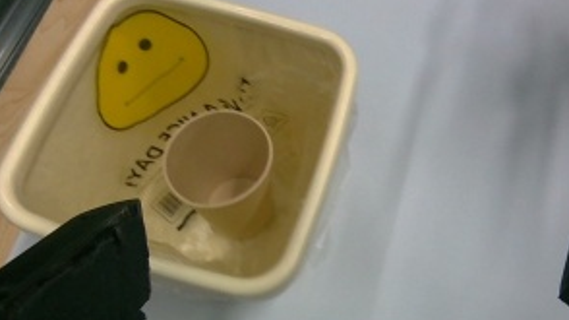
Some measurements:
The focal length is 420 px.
(1) How about the yellow smiley sticker, does it exceed 4.9 cm across?
Solution: Yes.
(2) Where along the depth axis is the yellow smiley sticker, counting from the camera? (in centimeters) Leave out the unit.
Solution: 28.0
